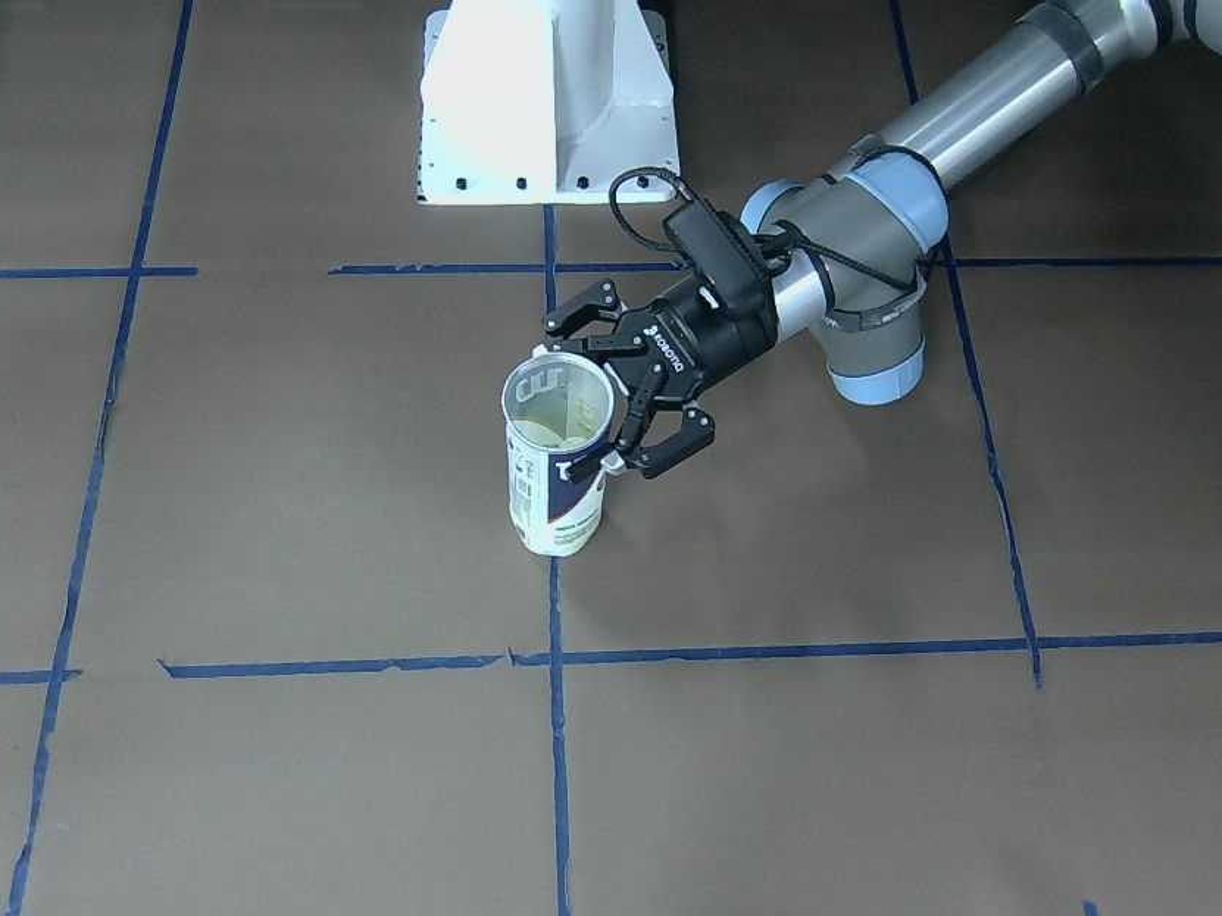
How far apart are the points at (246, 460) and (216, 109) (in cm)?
42.6
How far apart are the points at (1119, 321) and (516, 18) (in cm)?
64.3
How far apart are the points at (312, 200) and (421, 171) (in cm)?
11.2
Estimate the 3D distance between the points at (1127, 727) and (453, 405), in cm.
63.6
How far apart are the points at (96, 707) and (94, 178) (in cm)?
54.7
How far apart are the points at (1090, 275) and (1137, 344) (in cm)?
8.7
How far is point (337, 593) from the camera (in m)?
0.847
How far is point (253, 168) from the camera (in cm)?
102.4
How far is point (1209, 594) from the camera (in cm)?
88.4
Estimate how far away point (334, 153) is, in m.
1.044
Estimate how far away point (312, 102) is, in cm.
107.0
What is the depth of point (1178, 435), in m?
0.950
